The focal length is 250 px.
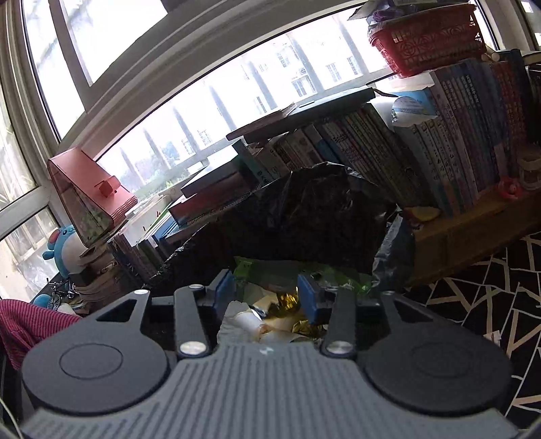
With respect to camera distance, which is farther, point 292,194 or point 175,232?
point 175,232

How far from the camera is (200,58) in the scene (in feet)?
1.410

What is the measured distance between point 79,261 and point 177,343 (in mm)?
641

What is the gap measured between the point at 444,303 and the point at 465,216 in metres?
0.141

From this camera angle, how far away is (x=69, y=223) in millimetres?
628

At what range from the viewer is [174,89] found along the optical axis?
18.63 inches

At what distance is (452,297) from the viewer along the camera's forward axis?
29.4cm

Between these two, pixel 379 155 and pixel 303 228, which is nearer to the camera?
pixel 303 228

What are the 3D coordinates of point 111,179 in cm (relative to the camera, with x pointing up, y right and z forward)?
(8.4, -35.4, 48.8)

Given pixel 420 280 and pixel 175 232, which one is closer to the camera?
pixel 420 280

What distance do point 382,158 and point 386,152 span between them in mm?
13

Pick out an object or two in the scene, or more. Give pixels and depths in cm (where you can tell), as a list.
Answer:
- red cloth (27,324)
- red basket (429,37): 24.7 cm
- gold wrapper (287,301)

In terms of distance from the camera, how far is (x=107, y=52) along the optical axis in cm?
44.3

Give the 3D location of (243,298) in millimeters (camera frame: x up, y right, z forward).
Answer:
(-113, -34, 336)

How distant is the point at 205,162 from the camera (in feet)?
2.026

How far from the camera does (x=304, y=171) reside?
10.50 inches

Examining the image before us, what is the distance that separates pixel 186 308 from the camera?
0.075 meters

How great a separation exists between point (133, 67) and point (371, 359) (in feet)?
1.984
